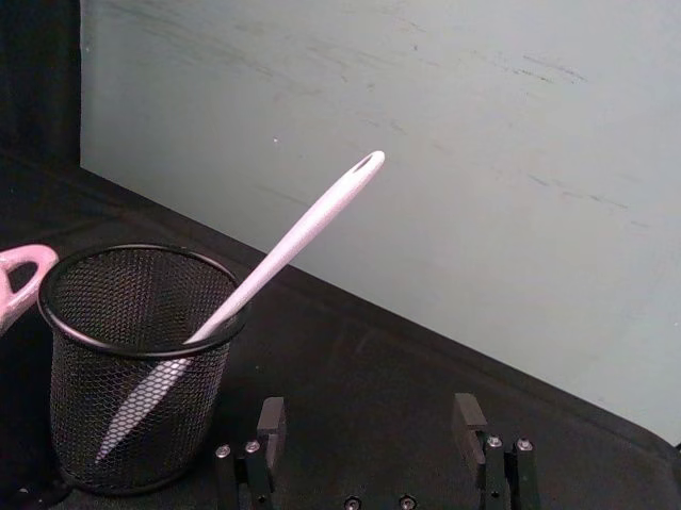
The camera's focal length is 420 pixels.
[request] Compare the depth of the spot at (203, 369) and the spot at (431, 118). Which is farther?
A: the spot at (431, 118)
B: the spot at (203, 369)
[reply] A
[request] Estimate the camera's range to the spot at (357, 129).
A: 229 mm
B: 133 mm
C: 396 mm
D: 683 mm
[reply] D
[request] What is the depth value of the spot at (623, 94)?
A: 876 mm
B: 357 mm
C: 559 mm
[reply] C
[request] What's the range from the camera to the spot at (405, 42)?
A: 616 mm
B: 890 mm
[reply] A
